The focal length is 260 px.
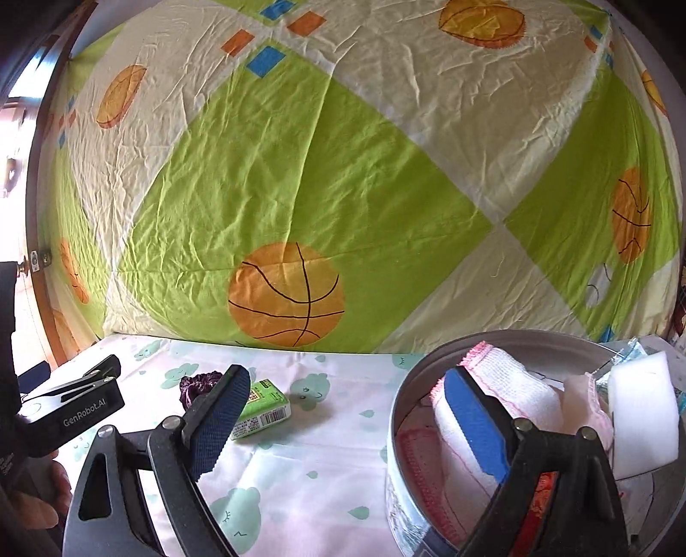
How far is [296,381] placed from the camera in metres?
0.296

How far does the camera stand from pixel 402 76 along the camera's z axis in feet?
0.660

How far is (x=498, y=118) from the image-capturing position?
206 millimetres

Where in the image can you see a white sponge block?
(643, 411)

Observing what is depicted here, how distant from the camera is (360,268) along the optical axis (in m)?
0.284

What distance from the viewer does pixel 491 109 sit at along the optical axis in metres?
0.203

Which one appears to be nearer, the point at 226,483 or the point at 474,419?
the point at 474,419

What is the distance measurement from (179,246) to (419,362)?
1.013 feet

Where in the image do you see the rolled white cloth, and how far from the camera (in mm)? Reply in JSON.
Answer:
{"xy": [506, 385], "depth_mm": 137}

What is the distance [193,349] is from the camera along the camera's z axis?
358 millimetres

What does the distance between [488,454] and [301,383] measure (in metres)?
0.254

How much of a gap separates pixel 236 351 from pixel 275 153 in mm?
269

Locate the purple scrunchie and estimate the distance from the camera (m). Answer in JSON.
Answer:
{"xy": [199, 385], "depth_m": 0.225}

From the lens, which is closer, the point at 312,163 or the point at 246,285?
the point at 312,163

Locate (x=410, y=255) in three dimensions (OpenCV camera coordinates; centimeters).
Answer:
(7.0, -4.3, 27.6)

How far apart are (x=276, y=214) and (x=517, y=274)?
0.301m

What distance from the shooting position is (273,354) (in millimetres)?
346

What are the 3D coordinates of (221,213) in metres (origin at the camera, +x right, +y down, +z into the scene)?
(-0.141, -0.093, 0.266)

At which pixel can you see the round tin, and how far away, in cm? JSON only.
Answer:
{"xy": [396, 411], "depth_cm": 15.7}

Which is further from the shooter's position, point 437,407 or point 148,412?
point 148,412

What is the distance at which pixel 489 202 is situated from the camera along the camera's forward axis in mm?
244
